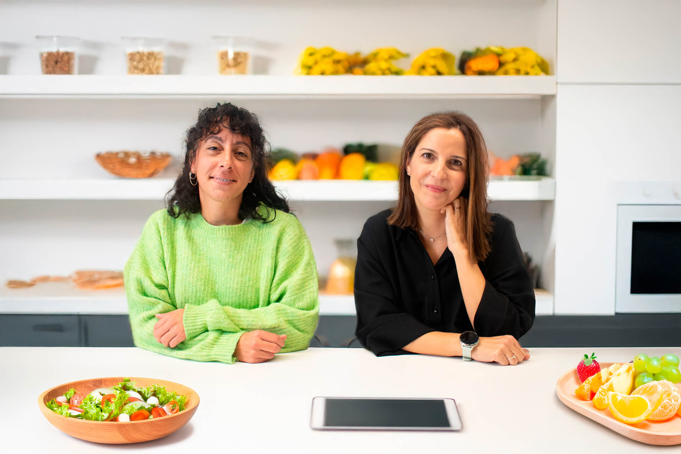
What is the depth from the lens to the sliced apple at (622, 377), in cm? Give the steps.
Edges: (626, 362), (626, 394)
Physical size across the view: about 5.7 cm
Size in the image = 394 - 362 = 32 px
Focal length: about 550 px
Distance from the camera = focal length * physical size / size in the image = 550 * 5.7 / 32 = 98.0 cm
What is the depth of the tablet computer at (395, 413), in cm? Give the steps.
Edges: (311, 413), (459, 415)
Physical size across the view: about 25.6 cm
Size in the image = sqrt((459 - 311)^2 + (415 - 413)^2) = 148 px
Distance from the camera = focal length * physical size / size in the image = 550 * 25.6 / 148 = 95.1 cm
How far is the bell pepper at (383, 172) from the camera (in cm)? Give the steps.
Edges: (370, 171), (398, 171)
Physical size across the view: about 13.0 cm
Size in the image = 398 - 370 = 28 px
Distance from the camera = focal length * physical size / size in the image = 550 * 13.0 / 28 = 255.4 cm
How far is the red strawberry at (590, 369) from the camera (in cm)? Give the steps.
Edges: (583, 355), (592, 375)
Physical size across the view: about 4.3 cm
Size in the image = sqrt((592 - 583)^2 + (375 - 355)^2) = 22 px
Distance from the camera = focal length * physical size / size in the image = 550 * 4.3 / 22 = 107.5 cm
